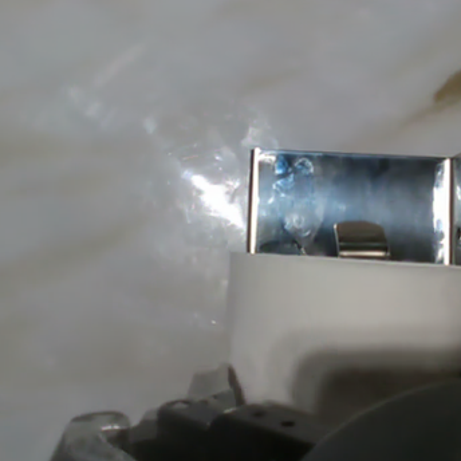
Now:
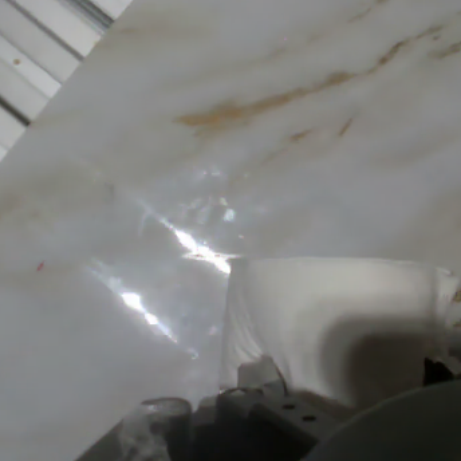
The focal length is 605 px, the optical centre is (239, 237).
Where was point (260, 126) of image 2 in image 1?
out of view
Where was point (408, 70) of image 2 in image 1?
out of view
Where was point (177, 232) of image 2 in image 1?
out of view
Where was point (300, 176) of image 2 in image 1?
out of view
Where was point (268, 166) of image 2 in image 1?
out of view
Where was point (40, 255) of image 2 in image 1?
out of view
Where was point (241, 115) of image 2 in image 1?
out of view
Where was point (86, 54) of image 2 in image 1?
out of view
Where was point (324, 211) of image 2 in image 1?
out of view
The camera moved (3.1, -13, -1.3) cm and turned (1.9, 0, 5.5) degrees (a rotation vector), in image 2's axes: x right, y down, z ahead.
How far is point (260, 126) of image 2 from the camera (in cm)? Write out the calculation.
Same point in image 1: out of view, so can't triangulate
Depth ≈ 32.7 cm
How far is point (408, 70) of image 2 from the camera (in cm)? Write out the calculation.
Same point in image 1: out of view, so can't triangulate
Depth ≈ 32.7 cm
